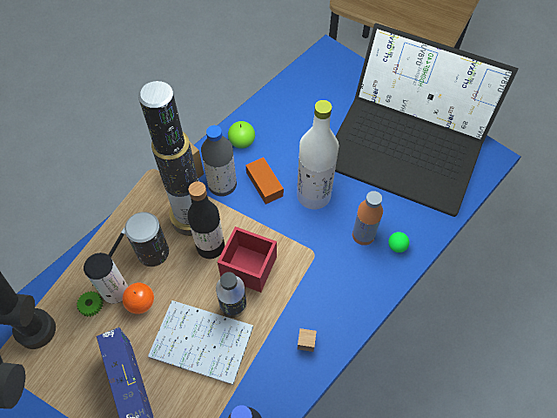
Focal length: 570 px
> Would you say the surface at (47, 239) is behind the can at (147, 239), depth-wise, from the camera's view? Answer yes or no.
yes
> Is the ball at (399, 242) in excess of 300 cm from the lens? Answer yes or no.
no
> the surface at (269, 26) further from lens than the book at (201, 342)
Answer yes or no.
yes
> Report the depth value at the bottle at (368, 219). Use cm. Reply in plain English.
Looks like 110.7 cm.
